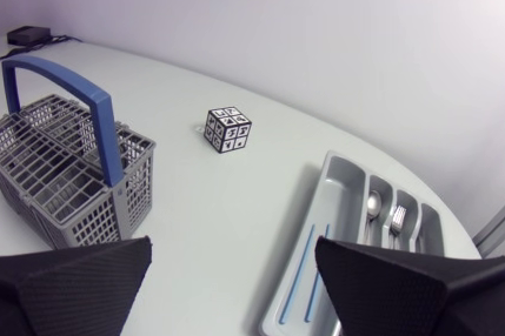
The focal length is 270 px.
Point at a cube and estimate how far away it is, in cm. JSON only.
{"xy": [227, 123], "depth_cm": 46.7}
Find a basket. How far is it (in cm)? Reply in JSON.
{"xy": [71, 160], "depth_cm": 24.8}
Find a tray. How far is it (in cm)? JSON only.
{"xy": [300, 326], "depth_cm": 28.8}
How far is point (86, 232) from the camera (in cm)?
22.8
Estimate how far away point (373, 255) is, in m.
0.064
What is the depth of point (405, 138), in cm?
64.8
